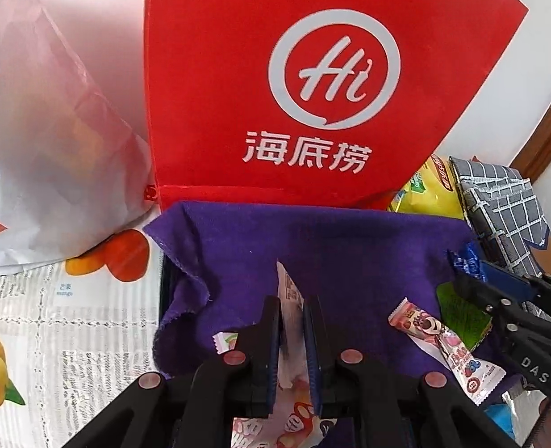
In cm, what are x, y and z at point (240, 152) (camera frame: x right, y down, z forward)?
(-2.4, -5.0, 18.7)

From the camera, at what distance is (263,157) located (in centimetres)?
19.3

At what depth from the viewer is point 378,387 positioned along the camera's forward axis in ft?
0.19

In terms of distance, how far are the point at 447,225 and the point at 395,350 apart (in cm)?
16.4

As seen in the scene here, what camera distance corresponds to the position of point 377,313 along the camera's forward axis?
221mm

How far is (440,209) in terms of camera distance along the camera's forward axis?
288 millimetres

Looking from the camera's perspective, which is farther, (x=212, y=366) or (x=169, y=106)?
(x=169, y=106)

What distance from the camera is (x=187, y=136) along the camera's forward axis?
0.550 ft

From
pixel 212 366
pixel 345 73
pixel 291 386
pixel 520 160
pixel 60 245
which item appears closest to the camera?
pixel 212 366

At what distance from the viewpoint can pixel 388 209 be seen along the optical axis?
276mm

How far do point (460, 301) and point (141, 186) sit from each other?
1.019 ft

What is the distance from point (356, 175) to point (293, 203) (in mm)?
59

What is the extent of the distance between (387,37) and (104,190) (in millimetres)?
218

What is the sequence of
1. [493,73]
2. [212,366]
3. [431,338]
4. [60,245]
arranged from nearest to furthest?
[212,366]
[60,245]
[431,338]
[493,73]

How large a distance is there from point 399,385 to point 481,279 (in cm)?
15.0

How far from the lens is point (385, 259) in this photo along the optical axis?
258mm

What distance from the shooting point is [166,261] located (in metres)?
0.18

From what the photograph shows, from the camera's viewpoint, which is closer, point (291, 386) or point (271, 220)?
point (291, 386)

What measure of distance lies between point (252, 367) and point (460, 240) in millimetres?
305

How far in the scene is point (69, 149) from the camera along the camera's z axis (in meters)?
0.13

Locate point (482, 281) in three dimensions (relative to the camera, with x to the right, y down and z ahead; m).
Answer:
(0.144, 0.039, 0.149)

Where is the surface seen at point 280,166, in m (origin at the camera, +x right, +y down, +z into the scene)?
(0.004, -0.043, 0.202)
